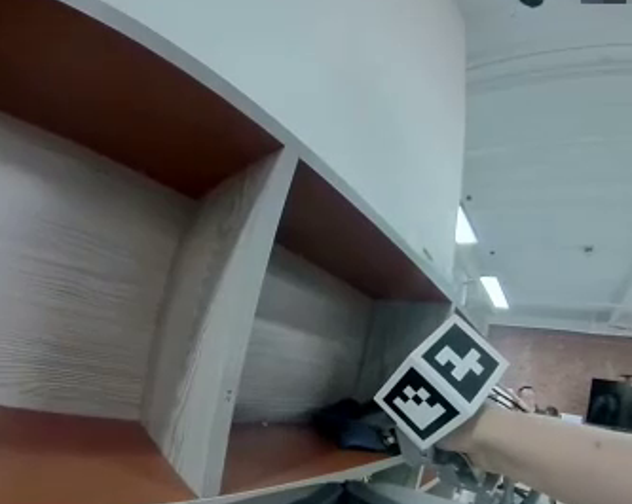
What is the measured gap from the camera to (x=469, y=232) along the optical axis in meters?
2.463

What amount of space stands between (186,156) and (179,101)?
5.5cm

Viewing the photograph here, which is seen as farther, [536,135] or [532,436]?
[536,135]

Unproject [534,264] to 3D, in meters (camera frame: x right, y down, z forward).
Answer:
(2.872, 0.009, 3.239)

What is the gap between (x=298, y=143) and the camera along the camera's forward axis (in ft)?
0.606

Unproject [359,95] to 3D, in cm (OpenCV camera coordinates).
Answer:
(6.9, -27.2, 48.8)

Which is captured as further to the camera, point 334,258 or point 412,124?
point 412,124

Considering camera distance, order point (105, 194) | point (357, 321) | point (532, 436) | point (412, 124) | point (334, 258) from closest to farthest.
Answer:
point (532, 436)
point (105, 194)
point (334, 258)
point (357, 321)
point (412, 124)

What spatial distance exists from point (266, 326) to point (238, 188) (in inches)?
6.54

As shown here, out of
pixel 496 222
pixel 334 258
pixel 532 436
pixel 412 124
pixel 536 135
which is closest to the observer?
pixel 532 436

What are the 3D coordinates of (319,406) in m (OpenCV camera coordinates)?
(0.002, 0.208, 0.349)

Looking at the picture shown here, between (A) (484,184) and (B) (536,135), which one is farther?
(A) (484,184)

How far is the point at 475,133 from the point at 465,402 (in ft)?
7.971

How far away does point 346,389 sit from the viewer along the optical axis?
0.392 meters

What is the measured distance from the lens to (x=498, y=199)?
2.579 metres

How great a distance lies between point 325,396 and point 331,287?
15.5 cm

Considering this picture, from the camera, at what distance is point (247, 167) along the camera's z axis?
0.666 ft

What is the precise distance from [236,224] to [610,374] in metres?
5.987

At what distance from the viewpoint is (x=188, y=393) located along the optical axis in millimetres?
149

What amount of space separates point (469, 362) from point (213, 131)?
23.8cm

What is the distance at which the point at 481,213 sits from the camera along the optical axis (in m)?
2.830

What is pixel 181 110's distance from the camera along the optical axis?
0.161 metres

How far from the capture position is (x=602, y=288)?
3001mm
